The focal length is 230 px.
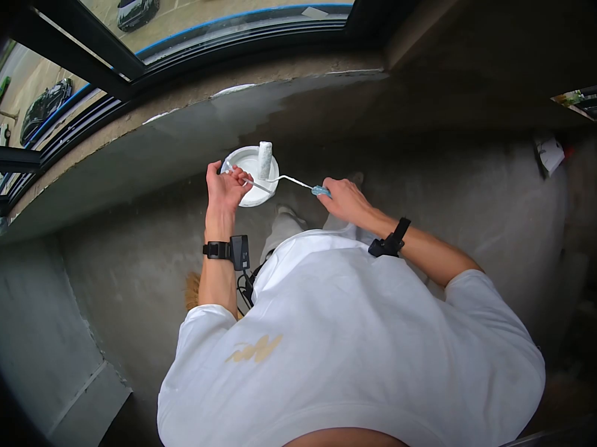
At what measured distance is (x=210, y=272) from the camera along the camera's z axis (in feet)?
1.44

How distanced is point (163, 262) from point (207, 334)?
1613 mm

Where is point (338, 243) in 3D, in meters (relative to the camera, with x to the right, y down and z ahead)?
(0.087, 0.044, 0.493)

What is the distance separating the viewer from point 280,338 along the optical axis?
240 mm

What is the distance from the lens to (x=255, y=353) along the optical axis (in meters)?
0.23

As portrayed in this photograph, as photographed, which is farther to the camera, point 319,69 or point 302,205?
point 302,205

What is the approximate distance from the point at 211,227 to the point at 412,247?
0.41 meters

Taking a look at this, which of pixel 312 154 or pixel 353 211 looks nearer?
pixel 353 211

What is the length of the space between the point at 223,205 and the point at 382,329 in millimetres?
395

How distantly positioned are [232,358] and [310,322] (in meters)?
0.11

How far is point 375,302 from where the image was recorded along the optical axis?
26.5 centimetres

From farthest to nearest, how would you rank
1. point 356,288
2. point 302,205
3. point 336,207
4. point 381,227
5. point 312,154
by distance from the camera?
1. point 302,205
2. point 312,154
3. point 336,207
4. point 381,227
5. point 356,288

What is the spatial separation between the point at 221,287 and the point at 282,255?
15.2 cm

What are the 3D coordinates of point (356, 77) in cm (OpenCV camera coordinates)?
(15.3, -39.9, 51.8)

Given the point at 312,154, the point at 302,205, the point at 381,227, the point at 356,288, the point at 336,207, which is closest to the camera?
the point at 356,288

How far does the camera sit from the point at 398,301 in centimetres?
26.1

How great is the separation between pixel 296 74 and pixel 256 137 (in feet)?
1.49

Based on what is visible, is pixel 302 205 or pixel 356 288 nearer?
pixel 356 288

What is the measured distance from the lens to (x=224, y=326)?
0.37 m

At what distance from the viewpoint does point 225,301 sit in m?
0.43

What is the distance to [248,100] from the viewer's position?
55.9 centimetres

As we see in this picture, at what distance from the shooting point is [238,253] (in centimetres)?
44.4

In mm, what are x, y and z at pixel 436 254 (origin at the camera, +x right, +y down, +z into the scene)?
(260, 61, 376)
